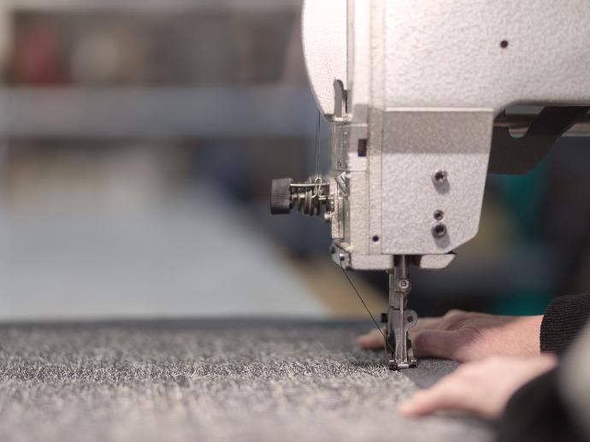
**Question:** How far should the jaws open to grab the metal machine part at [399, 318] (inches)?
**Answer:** about 0.7 in

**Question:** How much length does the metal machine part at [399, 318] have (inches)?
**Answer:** about 2.5 in

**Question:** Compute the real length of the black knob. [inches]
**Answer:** about 0.8 in

